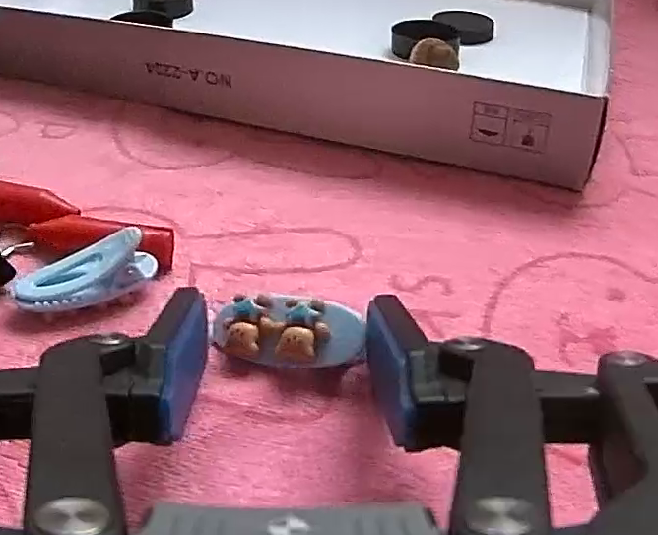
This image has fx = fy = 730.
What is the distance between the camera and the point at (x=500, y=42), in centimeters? Looking through the camera, the point at (x=500, y=42) is about 35.5 centimeters away.
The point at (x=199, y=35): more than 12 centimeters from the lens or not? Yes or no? yes
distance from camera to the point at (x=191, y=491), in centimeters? The camera is separated from the point at (x=191, y=491) by 14.8 centimeters.
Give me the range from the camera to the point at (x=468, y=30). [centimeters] The camera is separated from the point at (x=468, y=30) by 35.0 centimeters.
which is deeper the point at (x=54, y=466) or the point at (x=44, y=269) Of the point at (x=54, y=466) and the point at (x=44, y=269), the one sitting further away is the point at (x=44, y=269).
